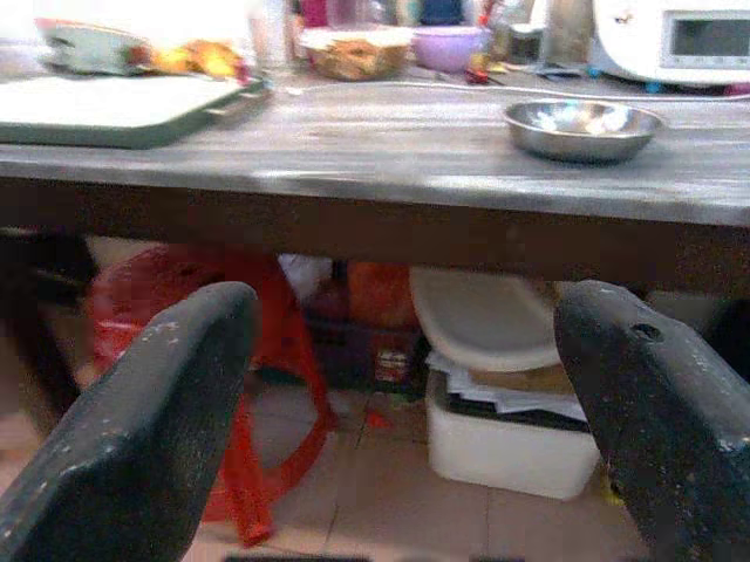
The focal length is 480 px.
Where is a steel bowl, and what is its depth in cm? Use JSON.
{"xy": [587, 122], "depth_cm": 44.8}
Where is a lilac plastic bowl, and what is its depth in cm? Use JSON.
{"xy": [443, 49], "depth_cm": 74.7}
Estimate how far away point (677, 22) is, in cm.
61.7
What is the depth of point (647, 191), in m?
0.344
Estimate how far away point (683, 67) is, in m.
0.608
